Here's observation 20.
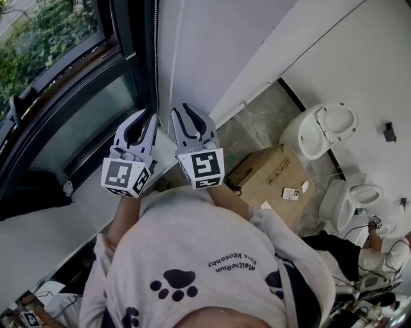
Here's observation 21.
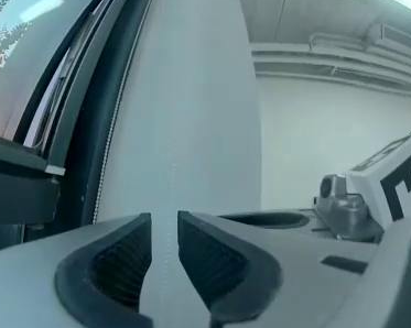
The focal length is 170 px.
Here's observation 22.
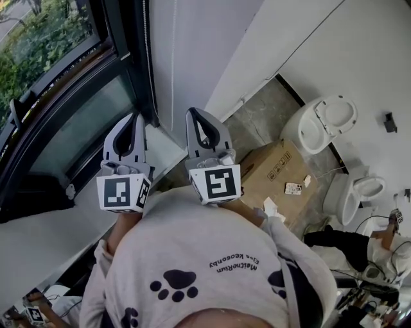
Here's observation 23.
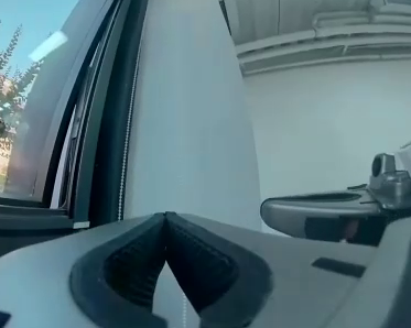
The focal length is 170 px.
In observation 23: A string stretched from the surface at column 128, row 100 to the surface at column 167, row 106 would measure 9.0 cm.
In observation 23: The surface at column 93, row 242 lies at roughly 6.2 cm from the camera.
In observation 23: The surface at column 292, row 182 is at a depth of 160.9 cm.
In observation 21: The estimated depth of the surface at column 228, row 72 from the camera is 24.4 cm.
